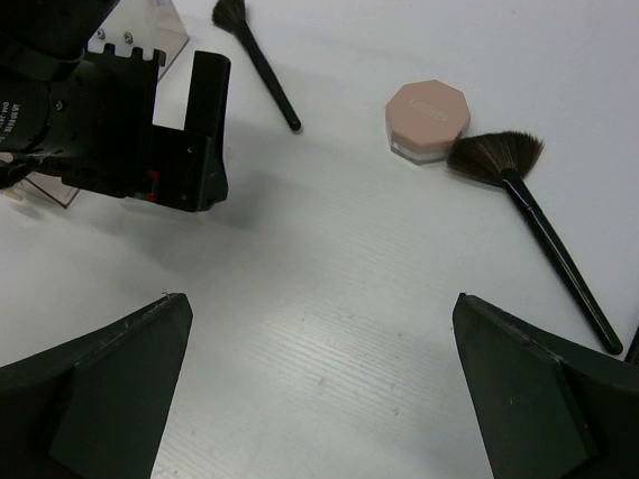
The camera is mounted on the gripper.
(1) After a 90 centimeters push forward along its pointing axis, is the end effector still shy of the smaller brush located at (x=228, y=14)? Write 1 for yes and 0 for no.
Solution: 0
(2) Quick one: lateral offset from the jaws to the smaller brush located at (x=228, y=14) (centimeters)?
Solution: 9.5 centimeters to the left
